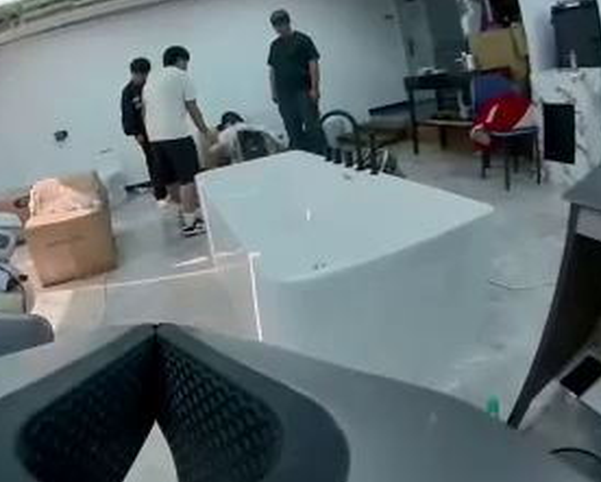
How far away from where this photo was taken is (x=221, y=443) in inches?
3.33

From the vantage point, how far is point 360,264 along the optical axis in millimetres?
904

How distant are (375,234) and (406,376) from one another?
506 mm

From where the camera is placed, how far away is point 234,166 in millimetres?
2127

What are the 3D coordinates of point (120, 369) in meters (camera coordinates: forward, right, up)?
(0.082, -0.046, -0.038)

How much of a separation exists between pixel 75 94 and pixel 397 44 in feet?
16.341

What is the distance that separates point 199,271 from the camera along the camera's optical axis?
206.9cm

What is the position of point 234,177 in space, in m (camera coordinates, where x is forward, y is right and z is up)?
(1.901, -0.373, 0.364)

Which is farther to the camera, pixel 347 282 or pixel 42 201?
pixel 42 201

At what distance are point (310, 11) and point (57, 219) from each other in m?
4.391

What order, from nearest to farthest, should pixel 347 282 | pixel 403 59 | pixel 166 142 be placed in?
pixel 347 282
pixel 166 142
pixel 403 59

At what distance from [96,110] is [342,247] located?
4.048 metres

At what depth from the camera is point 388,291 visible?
0.978 meters

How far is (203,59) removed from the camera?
3823 mm

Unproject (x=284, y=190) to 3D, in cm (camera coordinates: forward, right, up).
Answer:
(171.1, -7.6, 25.0)

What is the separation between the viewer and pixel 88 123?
349.0 cm

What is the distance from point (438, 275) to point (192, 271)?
149.0 cm

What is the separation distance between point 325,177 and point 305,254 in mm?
768

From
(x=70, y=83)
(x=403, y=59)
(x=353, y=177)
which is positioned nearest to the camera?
(x=353, y=177)

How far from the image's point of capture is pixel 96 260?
203.2cm

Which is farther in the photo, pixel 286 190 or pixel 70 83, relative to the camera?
pixel 70 83

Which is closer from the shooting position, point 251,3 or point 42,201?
point 42,201

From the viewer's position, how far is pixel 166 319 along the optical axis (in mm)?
1629
